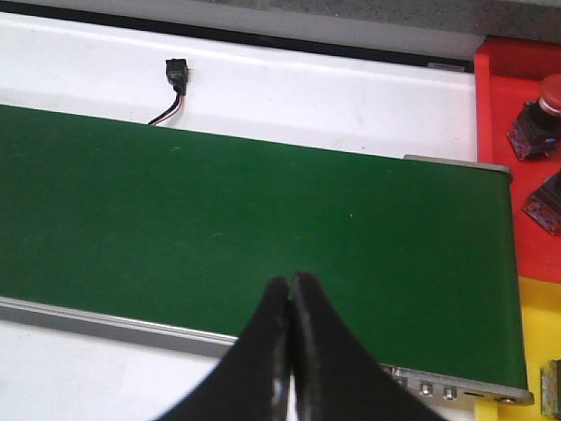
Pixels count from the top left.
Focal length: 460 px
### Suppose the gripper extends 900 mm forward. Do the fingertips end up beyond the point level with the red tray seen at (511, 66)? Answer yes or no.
yes

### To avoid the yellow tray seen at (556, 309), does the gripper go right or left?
left

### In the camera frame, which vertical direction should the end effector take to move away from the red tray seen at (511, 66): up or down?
down

